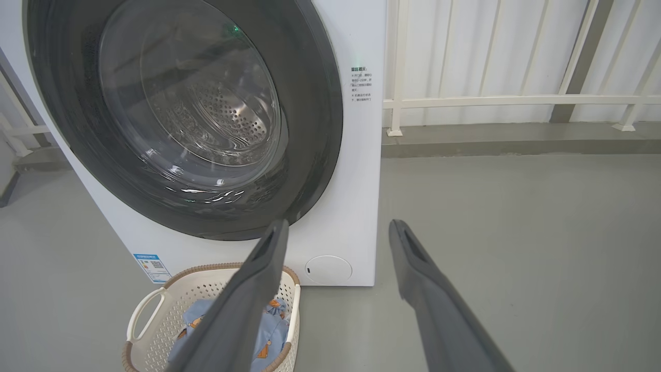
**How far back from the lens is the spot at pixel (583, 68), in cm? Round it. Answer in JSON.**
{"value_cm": 103}

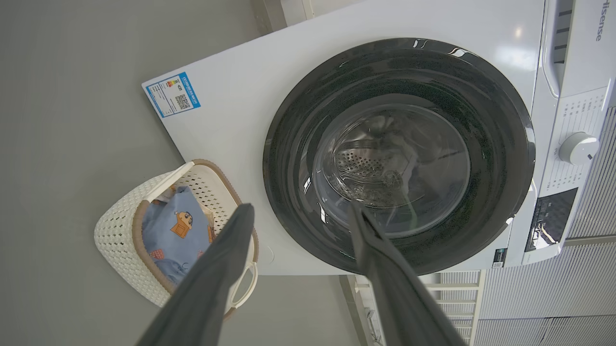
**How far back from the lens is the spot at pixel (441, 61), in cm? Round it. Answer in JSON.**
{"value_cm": 32}

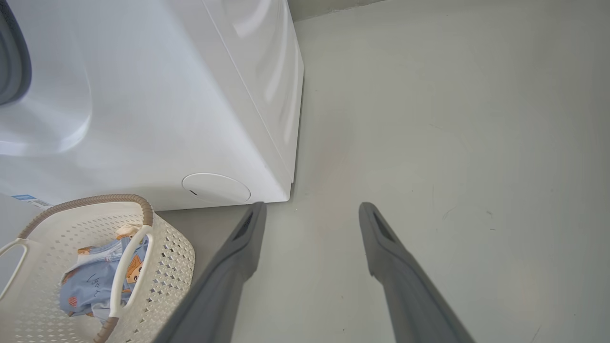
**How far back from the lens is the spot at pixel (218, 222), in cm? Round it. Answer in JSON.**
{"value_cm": 44}

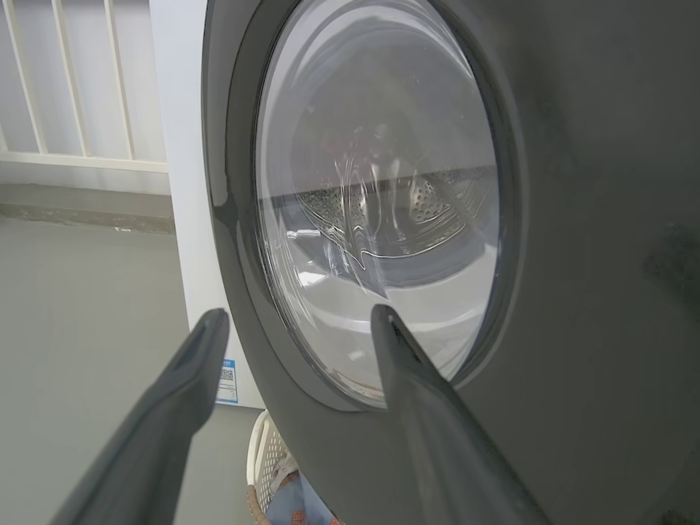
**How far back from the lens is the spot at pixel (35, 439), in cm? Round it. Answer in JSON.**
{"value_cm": 52}

